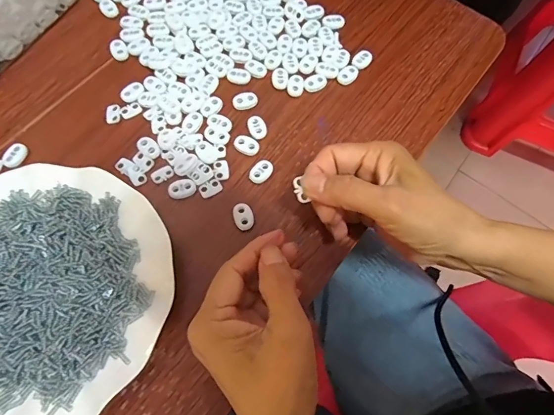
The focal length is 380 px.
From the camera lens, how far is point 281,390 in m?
0.208

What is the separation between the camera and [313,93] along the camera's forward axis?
0.360 metres

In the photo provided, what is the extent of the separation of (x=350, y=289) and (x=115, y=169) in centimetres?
26.5

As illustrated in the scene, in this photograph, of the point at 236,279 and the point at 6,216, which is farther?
the point at 6,216

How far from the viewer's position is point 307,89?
0.360 m

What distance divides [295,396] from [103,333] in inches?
5.58

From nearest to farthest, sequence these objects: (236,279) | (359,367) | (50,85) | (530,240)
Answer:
(236,279), (530,240), (50,85), (359,367)

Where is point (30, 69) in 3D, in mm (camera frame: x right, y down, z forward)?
(-236, -132, 365)

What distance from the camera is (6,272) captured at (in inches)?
10.80

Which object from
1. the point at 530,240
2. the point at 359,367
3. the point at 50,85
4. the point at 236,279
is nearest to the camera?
the point at 236,279

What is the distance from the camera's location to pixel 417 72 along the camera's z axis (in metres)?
0.377

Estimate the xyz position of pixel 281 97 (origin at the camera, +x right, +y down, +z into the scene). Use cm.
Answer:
(0.4, -10.4, 35.9)

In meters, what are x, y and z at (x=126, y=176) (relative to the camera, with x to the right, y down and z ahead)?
(-0.127, -0.027, 0.323)

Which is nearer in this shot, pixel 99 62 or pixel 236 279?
pixel 236 279

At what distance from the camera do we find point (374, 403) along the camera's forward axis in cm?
39.5

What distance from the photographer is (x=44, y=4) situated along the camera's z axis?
0.367 m

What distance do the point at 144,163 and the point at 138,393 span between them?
0.180m

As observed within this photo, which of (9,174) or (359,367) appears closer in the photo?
(9,174)

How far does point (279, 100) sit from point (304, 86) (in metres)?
0.027

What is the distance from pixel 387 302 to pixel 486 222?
16.9 centimetres

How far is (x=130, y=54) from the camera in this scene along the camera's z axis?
1.211 feet

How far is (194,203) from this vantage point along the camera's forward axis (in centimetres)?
31.6

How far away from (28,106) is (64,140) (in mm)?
55
